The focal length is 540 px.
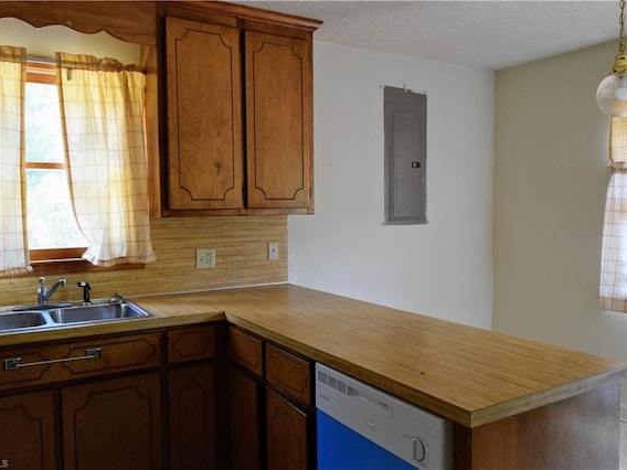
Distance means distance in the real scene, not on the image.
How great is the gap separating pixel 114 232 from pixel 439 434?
2.01 m

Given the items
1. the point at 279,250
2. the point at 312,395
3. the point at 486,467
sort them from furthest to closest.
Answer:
the point at 279,250
the point at 312,395
the point at 486,467

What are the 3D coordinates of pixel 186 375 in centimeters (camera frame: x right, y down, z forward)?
(-57, 63, 238)

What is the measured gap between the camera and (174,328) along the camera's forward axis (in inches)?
92.0

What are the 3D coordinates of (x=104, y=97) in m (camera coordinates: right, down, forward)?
(-1.05, -0.69, 2.68)

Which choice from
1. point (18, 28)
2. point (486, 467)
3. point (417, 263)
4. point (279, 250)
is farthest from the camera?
point (417, 263)

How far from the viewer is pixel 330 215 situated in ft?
11.2

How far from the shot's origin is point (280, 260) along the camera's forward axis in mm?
3237

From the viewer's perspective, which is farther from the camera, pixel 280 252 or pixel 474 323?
pixel 474 323

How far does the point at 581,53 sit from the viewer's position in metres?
3.52

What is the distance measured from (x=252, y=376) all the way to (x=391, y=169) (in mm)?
1904

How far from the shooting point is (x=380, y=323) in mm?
2128

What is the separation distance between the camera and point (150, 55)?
2.65 metres

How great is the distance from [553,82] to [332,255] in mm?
1965

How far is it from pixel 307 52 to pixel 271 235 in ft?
3.48

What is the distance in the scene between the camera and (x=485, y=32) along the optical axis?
124 inches

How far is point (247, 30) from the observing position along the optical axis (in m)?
2.76

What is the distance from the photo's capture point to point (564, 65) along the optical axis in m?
3.63

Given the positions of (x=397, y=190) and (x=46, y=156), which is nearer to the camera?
(x=46, y=156)

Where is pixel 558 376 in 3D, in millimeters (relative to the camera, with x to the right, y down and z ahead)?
(660, 383, 1446)

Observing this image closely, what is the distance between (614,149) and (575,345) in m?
1.33

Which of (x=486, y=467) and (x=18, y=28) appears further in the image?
(x=18, y=28)

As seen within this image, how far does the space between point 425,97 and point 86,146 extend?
89.3 inches
